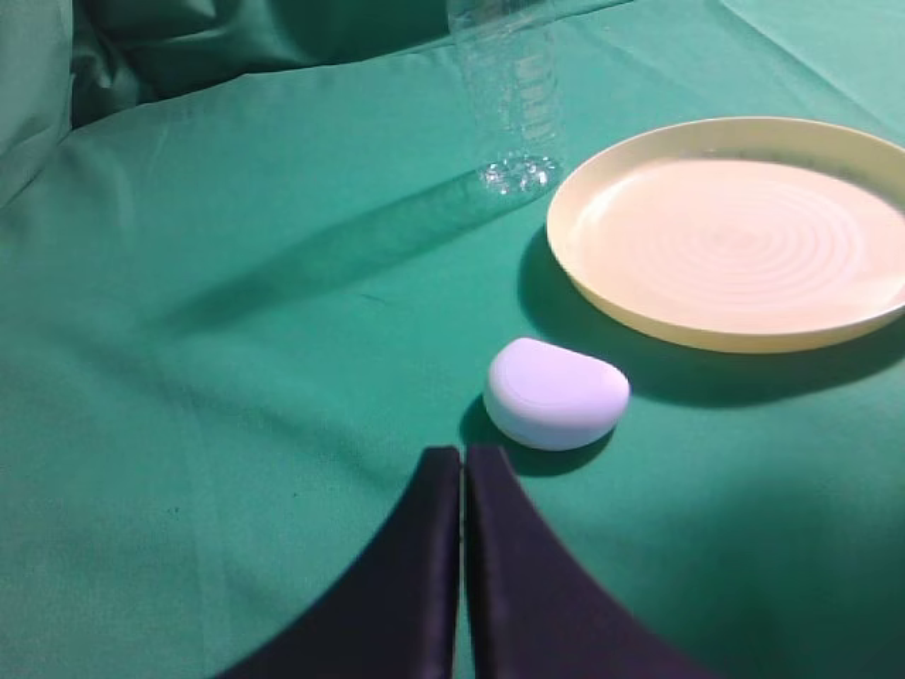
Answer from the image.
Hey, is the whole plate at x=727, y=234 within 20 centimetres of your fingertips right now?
No.
